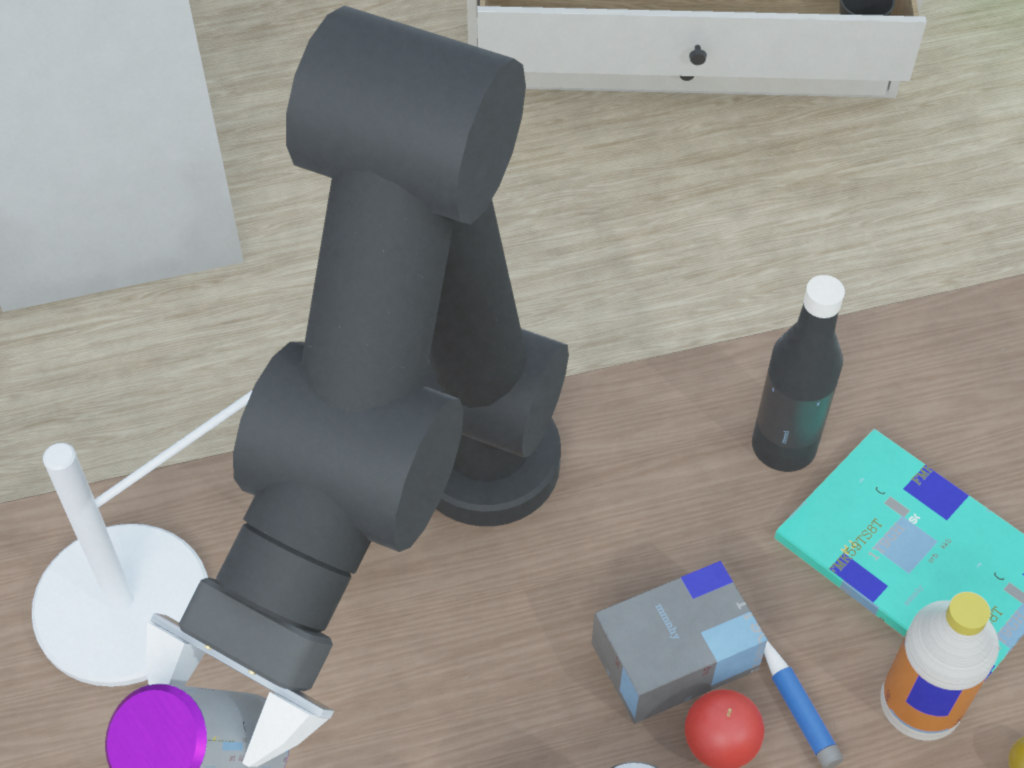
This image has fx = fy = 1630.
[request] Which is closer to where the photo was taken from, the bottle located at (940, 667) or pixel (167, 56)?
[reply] bottle located at (940, 667)
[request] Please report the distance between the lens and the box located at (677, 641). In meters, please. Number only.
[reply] 1.32
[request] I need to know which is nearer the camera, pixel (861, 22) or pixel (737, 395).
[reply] pixel (737, 395)
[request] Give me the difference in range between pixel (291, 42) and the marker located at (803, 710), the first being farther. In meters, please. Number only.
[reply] 1.51
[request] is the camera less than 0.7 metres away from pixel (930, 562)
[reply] no
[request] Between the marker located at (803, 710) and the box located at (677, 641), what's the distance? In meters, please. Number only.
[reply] 0.12
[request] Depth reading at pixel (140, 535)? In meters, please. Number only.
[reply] 1.42
